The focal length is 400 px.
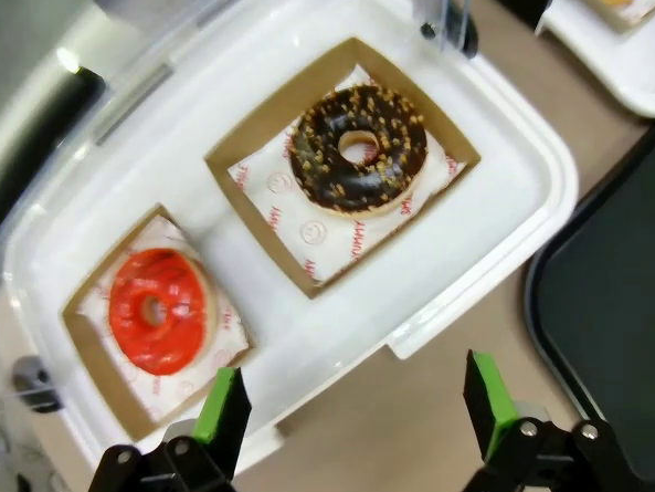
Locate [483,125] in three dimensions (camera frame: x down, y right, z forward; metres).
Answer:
(-0.090, 0.114, 0.270)

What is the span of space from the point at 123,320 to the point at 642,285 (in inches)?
15.54

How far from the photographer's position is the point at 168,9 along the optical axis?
0.298 meters

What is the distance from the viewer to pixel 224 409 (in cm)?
11.1

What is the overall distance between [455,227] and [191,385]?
0.231 meters

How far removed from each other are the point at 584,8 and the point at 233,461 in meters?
0.414

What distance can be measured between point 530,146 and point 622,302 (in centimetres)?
13.5

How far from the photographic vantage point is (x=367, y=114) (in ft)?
0.829

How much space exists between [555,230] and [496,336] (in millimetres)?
84

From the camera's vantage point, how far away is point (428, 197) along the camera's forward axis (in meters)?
0.265

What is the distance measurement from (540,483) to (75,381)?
0.377m

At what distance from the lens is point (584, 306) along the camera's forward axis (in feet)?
0.802

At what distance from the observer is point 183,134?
31.9 cm

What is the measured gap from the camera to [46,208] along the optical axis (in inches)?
13.13

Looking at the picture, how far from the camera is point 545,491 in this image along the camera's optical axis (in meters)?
0.233

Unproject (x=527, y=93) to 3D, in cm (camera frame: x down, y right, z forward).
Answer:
(-12.1, 15.6, 27.2)

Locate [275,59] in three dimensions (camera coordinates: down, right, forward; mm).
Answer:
(-158, -44, 312)

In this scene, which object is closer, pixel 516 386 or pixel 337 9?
pixel 516 386

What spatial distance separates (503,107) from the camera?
0.829ft

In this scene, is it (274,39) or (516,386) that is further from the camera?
(274,39)

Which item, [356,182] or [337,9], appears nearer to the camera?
[356,182]
